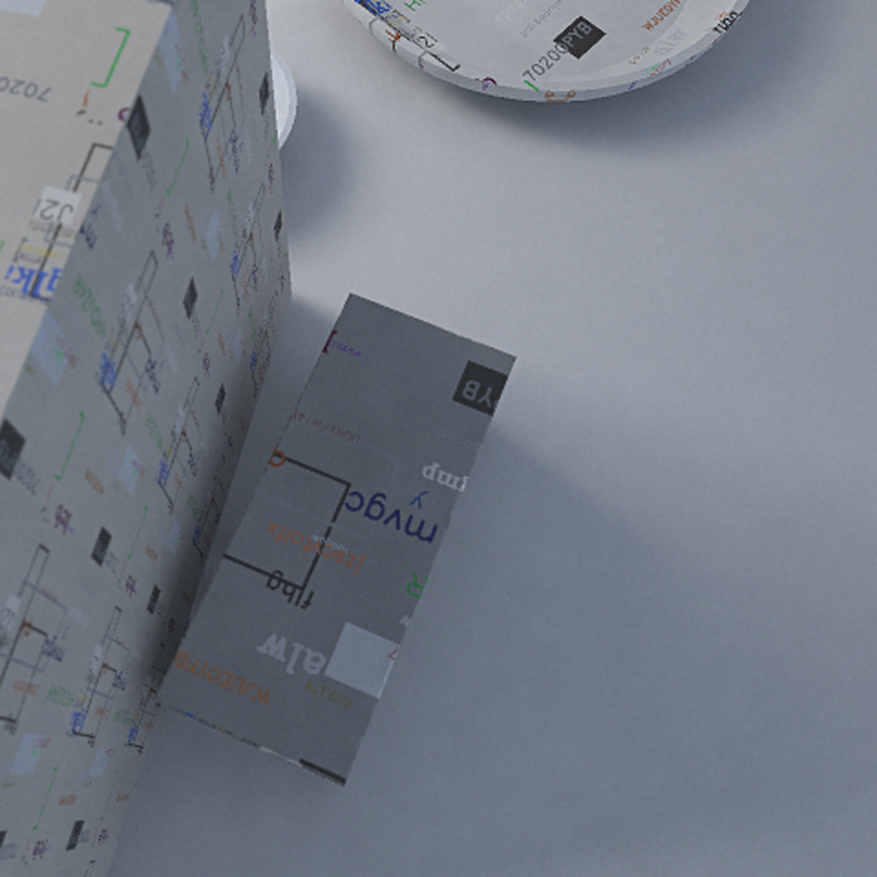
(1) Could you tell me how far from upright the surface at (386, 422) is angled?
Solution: 90 degrees
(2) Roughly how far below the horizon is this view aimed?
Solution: 69 degrees
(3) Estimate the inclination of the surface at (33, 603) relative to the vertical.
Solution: 0 degrees
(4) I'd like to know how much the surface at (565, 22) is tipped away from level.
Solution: 0 degrees
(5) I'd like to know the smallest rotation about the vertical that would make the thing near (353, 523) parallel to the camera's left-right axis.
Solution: 69 degrees
